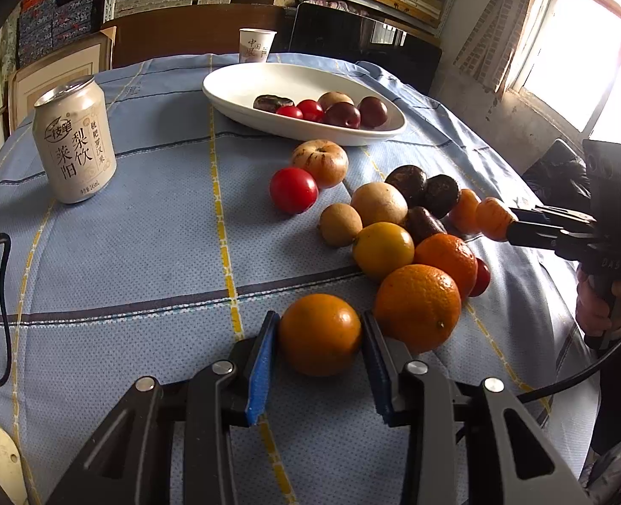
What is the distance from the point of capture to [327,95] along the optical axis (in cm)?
25.2

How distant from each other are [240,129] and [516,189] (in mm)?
439

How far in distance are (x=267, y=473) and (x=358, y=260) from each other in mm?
123

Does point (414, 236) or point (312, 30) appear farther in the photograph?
point (312, 30)

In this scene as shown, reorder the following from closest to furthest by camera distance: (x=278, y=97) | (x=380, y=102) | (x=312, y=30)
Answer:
(x=278, y=97) → (x=380, y=102) → (x=312, y=30)

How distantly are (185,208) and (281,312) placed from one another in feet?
0.32

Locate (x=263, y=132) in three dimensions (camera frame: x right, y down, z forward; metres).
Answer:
(-0.048, -0.122, 0.244)

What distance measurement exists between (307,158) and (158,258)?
12.0 centimetres

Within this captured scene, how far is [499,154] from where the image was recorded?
1145mm

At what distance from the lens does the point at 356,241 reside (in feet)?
0.50

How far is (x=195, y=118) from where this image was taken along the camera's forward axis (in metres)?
0.24

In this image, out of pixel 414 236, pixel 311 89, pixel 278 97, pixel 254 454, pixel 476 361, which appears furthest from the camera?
pixel 311 89

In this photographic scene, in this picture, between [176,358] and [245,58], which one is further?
[245,58]

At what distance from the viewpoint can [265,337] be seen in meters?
0.10

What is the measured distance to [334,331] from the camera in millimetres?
99

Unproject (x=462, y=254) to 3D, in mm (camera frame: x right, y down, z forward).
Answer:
(90, 1, 137)

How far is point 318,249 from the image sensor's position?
16.9 centimetres

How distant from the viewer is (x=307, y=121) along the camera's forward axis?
0.20 meters

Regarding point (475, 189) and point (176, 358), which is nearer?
point (176, 358)

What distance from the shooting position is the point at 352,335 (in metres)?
0.10

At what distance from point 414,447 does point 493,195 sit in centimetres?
33.3

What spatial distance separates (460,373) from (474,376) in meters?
0.01

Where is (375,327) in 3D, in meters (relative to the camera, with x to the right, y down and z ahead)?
(0.027, 0.031, 0.102)
